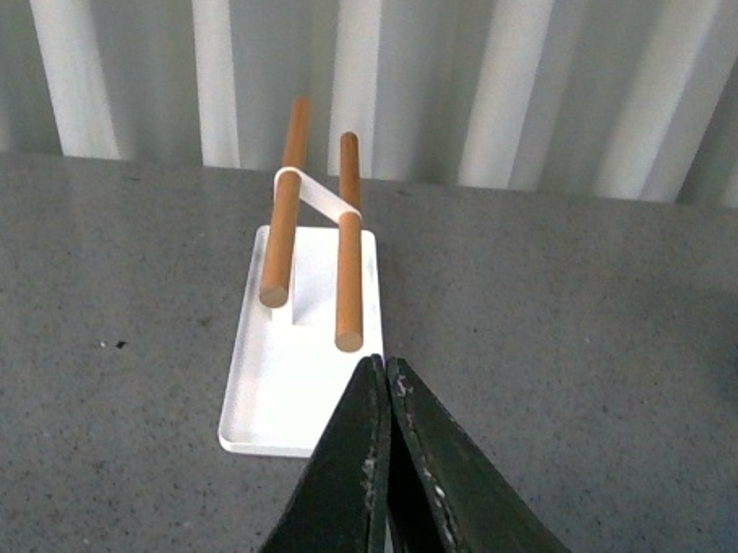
**Question:** Compared with the worktop at (7, 365), is the point at (425, 411) closer to the camera? Write 1 for yes and 0 for no.
**Answer:** 1

**Question:** For the log: distance between the worktop at (7, 365) and the rack at (291, 359) in cm? Reply in plain English.
**Answer:** Taking depth into account, the worktop at (7, 365) and the rack at (291, 359) are 20.1 cm apart.

**Question:** Depth of the rack at (291, 359) from the viewer in cm? Reply in plain English.
**Answer:** The camera depth at the rack at (291, 359) is 47.3 cm.

**Question:** What's the range from the camera to the point at (510, 411) in cm? Reply in plain English.
**Answer:** The range from the camera to the point at (510, 411) is 46.0 cm.

**Question:** does the camera sit more than 20 cm from the point at (292, 227)
Write 1 for yes and 0 for no.
**Answer:** 1

